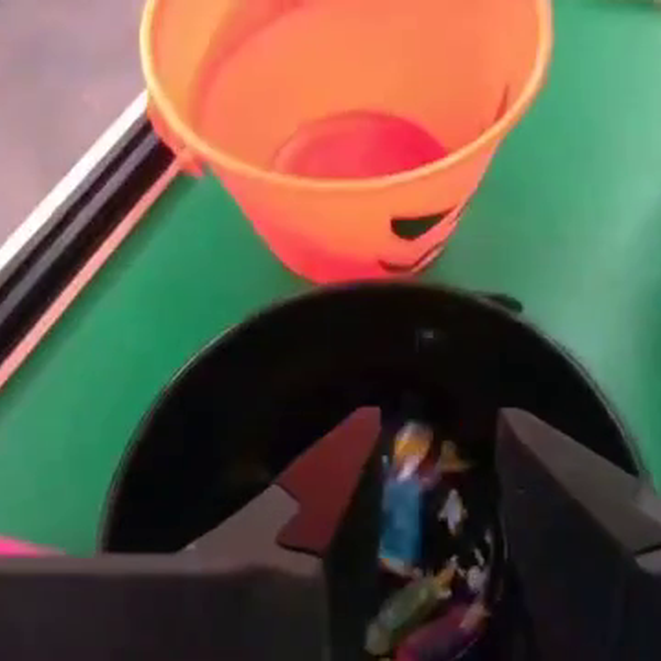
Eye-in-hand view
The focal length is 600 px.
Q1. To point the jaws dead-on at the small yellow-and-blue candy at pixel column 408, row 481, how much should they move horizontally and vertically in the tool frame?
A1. 4 millimetres left, 92 millimetres down

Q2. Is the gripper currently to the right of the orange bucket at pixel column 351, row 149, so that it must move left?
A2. yep

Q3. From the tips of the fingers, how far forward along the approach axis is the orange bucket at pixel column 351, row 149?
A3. 240 millimetres

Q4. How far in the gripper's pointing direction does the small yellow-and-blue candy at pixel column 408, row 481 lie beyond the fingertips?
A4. 124 millimetres

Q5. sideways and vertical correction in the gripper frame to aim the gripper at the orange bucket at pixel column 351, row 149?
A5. 33 millimetres left, 40 millimetres up

